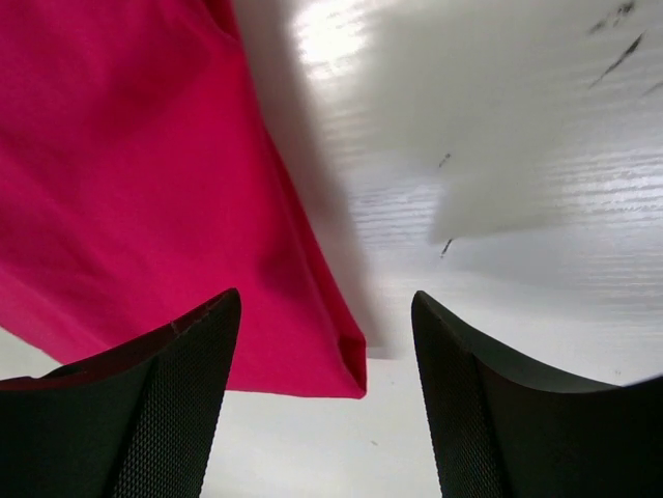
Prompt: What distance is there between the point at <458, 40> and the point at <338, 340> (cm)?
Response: 12.6 cm or so.

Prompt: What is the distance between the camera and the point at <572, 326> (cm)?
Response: Approximately 16.3 cm.

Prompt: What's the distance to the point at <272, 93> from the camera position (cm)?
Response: 14.5 cm.

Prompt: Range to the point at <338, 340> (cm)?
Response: 18.2 cm.

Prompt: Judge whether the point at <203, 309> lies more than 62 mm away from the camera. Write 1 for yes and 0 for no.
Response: 1

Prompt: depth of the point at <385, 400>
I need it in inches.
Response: About 9.0 in.

